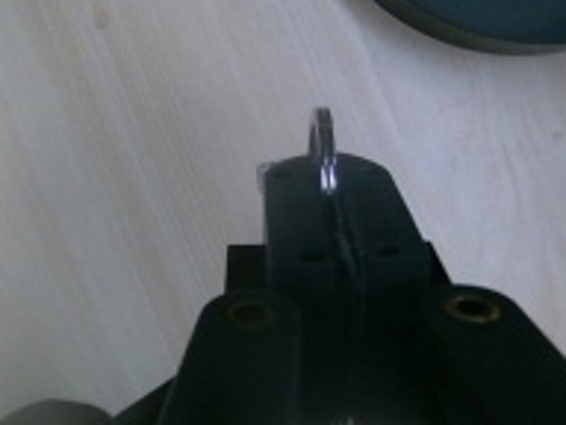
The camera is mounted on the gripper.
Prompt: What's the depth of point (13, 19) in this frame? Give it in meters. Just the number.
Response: 0.22

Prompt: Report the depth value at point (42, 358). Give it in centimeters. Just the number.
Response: 23

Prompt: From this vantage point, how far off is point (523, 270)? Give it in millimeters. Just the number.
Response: 226

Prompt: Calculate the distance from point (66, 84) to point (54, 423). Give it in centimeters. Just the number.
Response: 18

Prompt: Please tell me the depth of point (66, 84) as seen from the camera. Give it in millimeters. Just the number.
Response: 221

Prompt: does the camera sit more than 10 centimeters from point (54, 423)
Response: nope

